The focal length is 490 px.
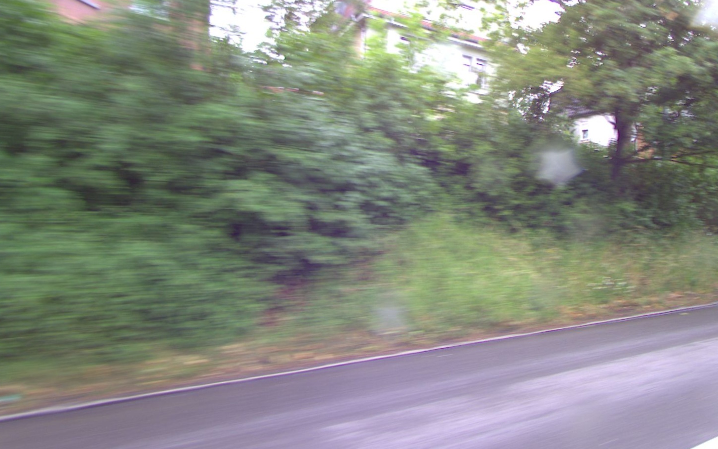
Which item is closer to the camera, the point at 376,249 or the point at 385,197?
the point at 376,249

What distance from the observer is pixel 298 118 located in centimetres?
758

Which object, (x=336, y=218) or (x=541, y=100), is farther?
(x=541, y=100)

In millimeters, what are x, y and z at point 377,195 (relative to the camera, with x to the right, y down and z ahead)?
(311, -451, 7870)

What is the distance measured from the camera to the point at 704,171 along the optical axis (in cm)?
1263

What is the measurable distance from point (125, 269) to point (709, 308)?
9419mm

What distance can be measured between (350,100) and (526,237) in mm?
4470

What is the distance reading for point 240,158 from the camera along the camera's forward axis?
7.05 m

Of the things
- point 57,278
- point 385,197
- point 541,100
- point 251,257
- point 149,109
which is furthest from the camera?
point 541,100

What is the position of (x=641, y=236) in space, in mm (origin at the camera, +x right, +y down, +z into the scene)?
(6762, 291, 11125)

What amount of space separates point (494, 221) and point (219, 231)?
237 inches

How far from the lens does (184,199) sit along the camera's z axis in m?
6.08

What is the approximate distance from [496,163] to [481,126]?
878 millimetres

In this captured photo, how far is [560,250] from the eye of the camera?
9.45 meters

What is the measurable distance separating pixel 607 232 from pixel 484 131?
3.62 metres

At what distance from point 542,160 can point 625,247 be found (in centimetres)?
292

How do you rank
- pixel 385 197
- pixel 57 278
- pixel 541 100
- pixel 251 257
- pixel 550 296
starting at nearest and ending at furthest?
pixel 57 278 < pixel 251 257 < pixel 550 296 < pixel 385 197 < pixel 541 100

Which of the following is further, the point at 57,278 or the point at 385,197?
the point at 385,197

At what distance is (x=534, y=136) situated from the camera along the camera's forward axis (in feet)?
37.7

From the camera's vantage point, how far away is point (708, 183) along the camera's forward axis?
1332 cm

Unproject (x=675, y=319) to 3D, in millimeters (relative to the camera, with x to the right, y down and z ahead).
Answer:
(5142, 1484, 7554)

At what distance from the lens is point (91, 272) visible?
16.8ft

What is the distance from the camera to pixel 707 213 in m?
13.4
